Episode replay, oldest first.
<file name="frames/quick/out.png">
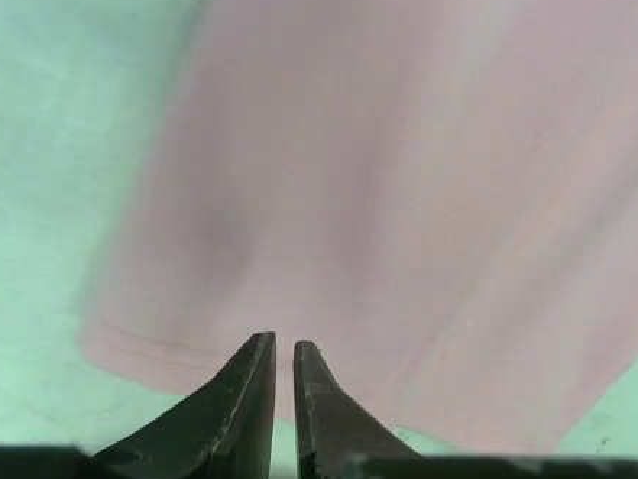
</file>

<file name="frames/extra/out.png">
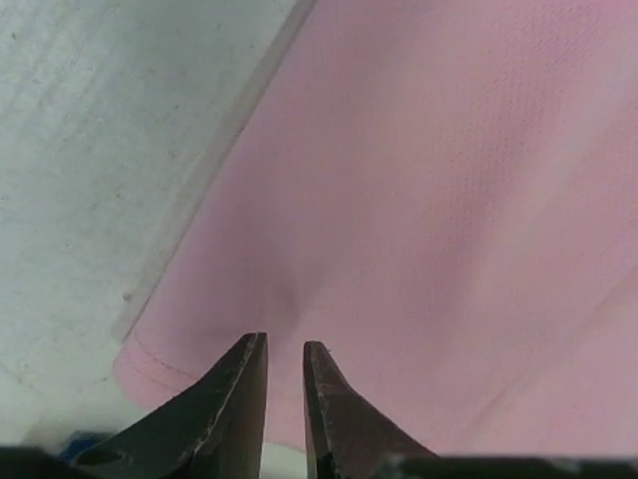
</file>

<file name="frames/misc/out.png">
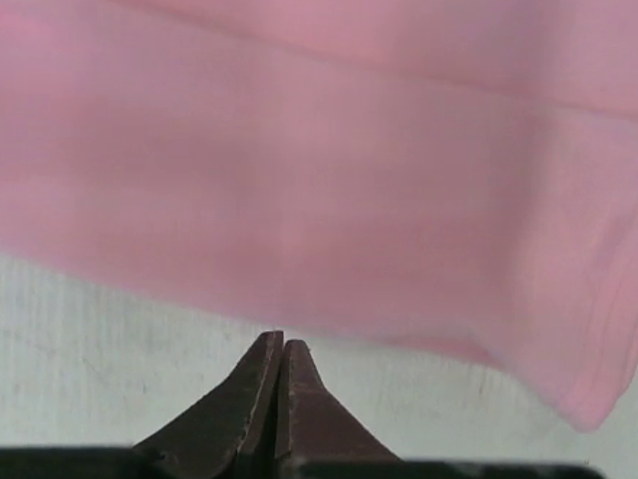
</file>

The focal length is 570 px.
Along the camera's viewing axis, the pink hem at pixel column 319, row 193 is 23 cm out.
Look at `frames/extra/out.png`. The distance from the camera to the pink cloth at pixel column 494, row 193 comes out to 16 cm.
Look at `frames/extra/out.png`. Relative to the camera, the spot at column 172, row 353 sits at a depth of 17 cm.
